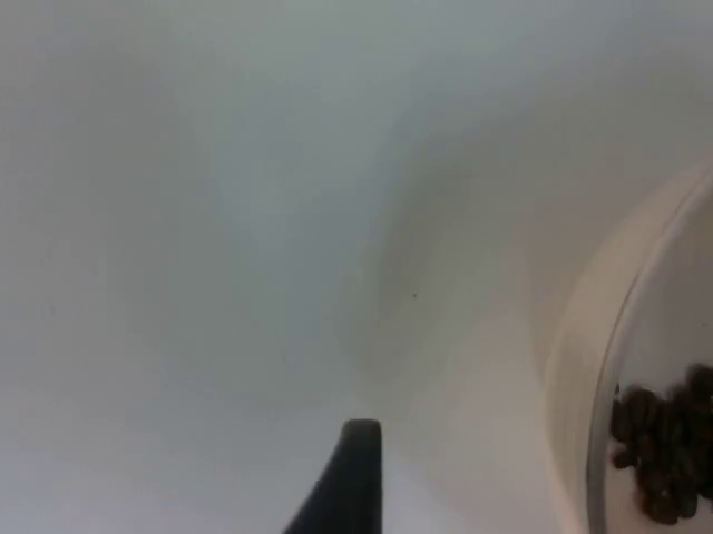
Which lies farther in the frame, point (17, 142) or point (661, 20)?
point (661, 20)

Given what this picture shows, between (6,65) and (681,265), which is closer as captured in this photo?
(6,65)

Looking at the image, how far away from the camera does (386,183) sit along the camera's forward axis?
0.568 ft

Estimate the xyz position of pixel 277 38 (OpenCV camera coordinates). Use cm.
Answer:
(-2.0, -5.9, 16.8)

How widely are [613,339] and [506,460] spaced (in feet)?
0.140

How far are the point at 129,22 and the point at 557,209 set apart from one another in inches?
4.55

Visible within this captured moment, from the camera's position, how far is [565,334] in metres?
0.182

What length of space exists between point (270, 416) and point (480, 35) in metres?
0.111

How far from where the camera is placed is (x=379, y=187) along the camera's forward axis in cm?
17.3

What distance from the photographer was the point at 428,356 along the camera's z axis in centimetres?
17.7

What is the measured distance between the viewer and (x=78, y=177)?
0.161m

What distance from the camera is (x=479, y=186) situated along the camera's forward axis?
0.582 ft

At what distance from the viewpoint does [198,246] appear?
166 mm

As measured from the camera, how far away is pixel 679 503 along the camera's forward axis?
18.5cm

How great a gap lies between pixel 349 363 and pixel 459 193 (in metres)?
0.052

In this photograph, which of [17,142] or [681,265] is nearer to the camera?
[17,142]

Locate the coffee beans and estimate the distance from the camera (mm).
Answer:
(663, 451), 183 mm

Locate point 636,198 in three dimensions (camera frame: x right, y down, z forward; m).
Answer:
(0.074, -0.022, 0.184)
